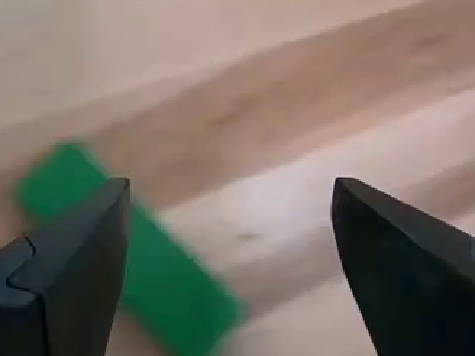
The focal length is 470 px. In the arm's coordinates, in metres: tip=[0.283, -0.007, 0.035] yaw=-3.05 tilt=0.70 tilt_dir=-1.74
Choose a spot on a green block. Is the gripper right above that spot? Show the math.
Green block: at (141, 261)
Spot straight below the gripper: (189, 227)
Error right in the picture ≈ -0.016 m
Error up in the picture ≈ -0.012 m
Picture right, in the arm's axes = (cos(yaw), sin(yaw)) = (cos(-3.05), sin(-3.05)) = (-0.996, -0.091)
Picture up, in the arm's axes = (-sin(yaw), cos(yaw)) = (0.091, -0.996)
Move = error right × picture right + error up × picture up = -0.016 × (-0.996, -0.091) + (-0.012) × (0.091, -0.996) = (0.015, 0.013) m
Goal = tip + move = (0.283, -0.007) + (0.015, 0.013) = (0.298, 0.006) m
Distance to move = √(0.015² + 0.013²) = 0.01985 m
Lined up (within 0.02 m)? 0.01985 < 0.02, so yes
